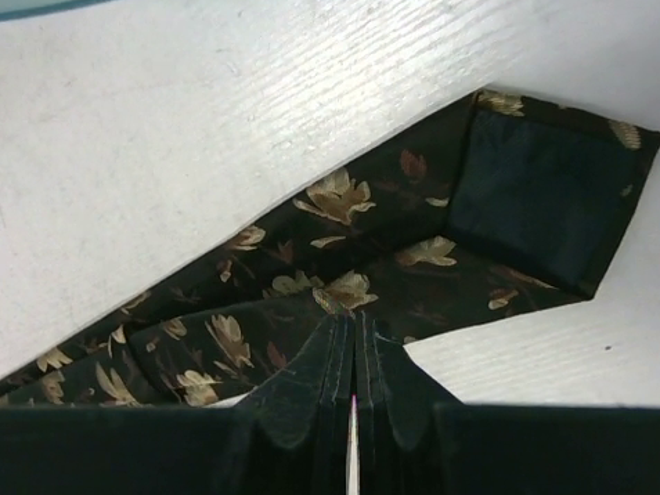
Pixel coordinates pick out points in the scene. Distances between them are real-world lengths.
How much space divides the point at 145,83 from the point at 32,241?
0.123 m

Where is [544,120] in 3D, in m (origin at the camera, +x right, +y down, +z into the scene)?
(0.066, -0.039, 0.164)

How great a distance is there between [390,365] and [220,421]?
69 millimetres

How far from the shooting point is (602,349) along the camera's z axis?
194 millimetres

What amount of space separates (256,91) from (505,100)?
9.0 cm

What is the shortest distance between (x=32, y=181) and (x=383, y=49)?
0.619 feet

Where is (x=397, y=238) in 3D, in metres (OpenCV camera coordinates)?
(0.025, -0.003, 0.202)

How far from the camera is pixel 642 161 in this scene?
15.9 cm

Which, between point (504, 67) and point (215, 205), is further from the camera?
point (215, 205)

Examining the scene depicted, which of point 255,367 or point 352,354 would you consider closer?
point 352,354

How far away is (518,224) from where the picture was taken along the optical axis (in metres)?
0.181

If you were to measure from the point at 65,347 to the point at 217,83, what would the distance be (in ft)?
0.610

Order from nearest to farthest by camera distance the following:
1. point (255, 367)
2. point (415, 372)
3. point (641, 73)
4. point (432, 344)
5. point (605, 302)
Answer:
point (415, 372) → point (641, 73) → point (605, 302) → point (432, 344) → point (255, 367)

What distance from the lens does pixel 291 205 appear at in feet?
0.701

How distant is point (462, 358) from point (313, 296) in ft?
0.215

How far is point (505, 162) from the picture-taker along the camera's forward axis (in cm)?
17.4

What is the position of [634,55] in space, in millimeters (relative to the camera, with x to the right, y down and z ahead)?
(88, -55, 150)

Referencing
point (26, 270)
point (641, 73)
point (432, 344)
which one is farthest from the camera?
point (26, 270)

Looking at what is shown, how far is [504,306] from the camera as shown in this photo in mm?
194

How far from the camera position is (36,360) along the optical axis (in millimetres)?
327

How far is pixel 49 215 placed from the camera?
0.274 m

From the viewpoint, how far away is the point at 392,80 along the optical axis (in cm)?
18.0

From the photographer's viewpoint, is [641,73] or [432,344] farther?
[432,344]
